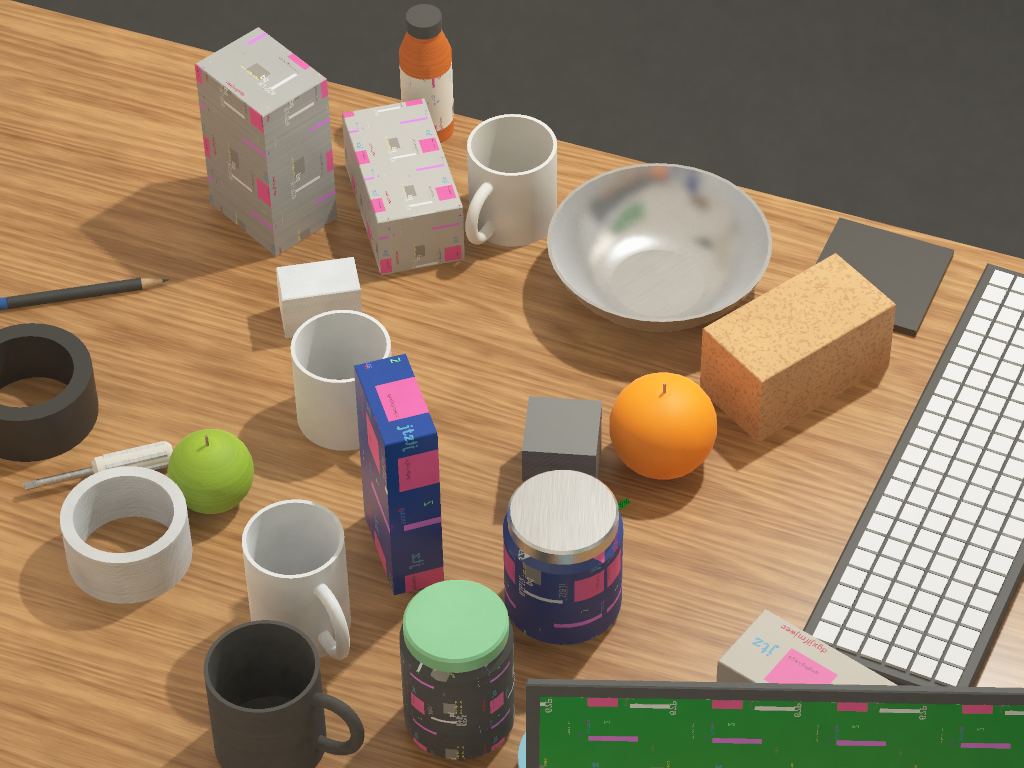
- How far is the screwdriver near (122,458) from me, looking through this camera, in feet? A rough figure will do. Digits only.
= 8
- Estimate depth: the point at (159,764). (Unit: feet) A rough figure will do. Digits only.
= 7
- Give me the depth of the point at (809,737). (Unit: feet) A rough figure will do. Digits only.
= 7
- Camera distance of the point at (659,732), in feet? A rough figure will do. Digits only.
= 7
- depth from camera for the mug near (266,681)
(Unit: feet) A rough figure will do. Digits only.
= 7
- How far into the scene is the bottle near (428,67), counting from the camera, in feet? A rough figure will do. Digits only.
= 8
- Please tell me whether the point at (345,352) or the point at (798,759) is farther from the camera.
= point at (345,352)
